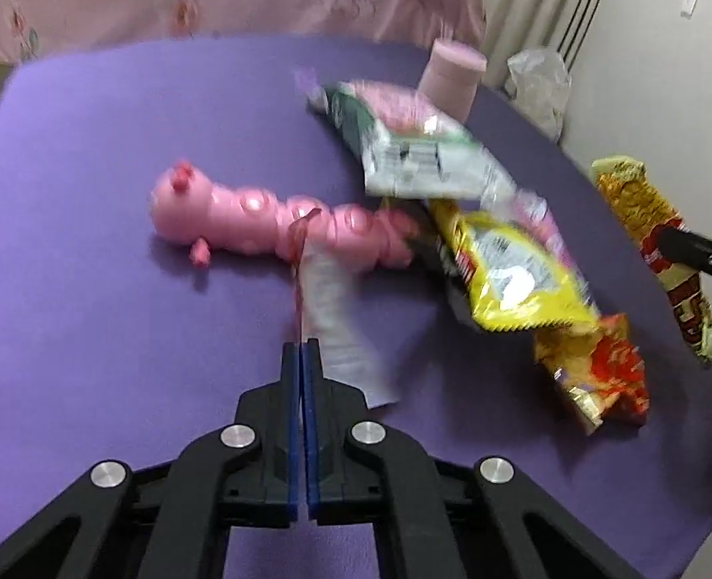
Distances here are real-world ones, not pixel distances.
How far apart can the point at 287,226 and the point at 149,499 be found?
14.9 centimetres

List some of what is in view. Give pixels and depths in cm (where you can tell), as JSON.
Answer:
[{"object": "purple table", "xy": [83, 298], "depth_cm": 16.2}, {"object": "orange-red wrapper", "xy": [598, 373], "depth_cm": 19.5}, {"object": "pink cup", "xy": [452, 73], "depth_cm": 30.5}, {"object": "pink caterpillar toy", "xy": [271, 229], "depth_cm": 19.2}, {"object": "yellow wrapper", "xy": [513, 271], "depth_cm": 16.9}, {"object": "clear blister pack", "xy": [333, 311]}]

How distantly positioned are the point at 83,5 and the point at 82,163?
74.5cm

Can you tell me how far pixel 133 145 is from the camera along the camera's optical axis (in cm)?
23.4

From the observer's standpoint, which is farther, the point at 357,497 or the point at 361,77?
the point at 361,77

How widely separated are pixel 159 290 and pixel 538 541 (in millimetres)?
180

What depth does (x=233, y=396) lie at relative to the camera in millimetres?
160

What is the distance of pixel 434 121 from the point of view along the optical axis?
0.227 metres

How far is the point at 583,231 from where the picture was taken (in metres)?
0.316

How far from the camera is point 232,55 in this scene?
0.342 meters

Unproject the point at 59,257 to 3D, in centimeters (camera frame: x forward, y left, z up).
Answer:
(17.0, 15.0, 1.4)

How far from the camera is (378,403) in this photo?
0.175m

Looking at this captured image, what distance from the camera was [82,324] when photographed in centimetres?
15.5

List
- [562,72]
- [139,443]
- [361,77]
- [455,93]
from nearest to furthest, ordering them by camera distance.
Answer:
[139,443] → [455,93] → [361,77] → [562,72]

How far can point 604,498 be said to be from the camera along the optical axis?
17.4 cm

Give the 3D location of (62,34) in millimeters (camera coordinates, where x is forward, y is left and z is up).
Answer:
(635, 666, 595)

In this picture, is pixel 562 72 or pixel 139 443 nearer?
pixel 139 443

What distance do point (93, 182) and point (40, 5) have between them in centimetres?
91.5
